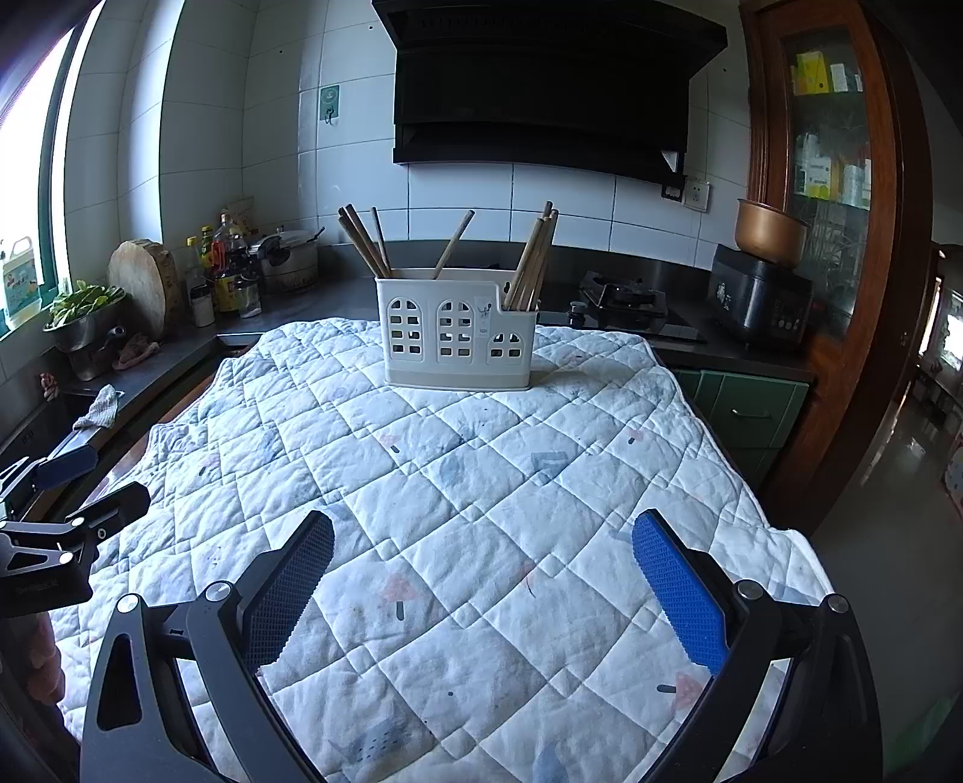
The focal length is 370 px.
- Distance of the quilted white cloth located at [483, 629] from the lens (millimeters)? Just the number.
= 212
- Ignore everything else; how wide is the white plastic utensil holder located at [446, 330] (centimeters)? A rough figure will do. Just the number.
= 19
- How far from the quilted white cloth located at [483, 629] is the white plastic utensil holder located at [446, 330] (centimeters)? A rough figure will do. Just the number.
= 33
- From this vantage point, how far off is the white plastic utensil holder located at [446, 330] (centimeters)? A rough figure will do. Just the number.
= 43
